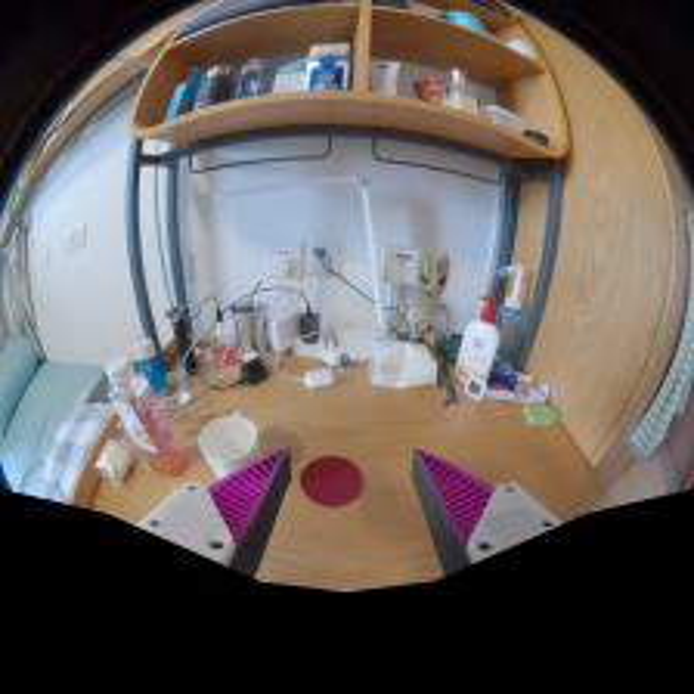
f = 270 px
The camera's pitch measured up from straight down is 60 degrees.
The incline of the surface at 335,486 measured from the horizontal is 0 degrees.
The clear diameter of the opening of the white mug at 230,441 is 70 mm.
